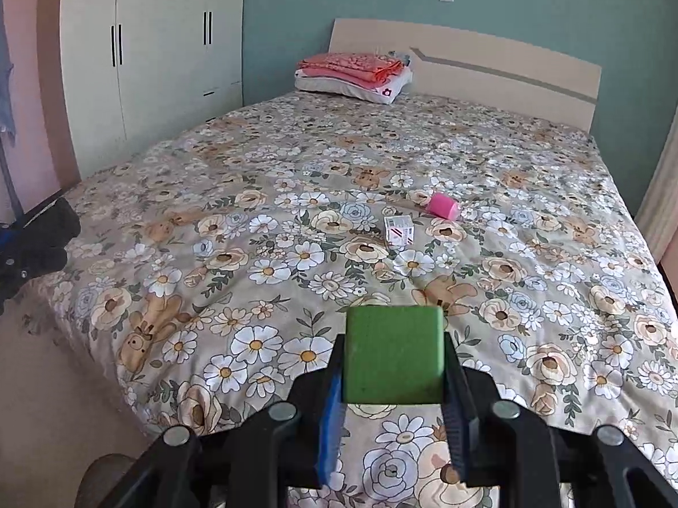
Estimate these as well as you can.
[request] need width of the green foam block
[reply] 2.9 cm
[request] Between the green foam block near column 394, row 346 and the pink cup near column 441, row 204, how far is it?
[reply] 70.2 cm
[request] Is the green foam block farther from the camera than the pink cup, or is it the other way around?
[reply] the pink cup
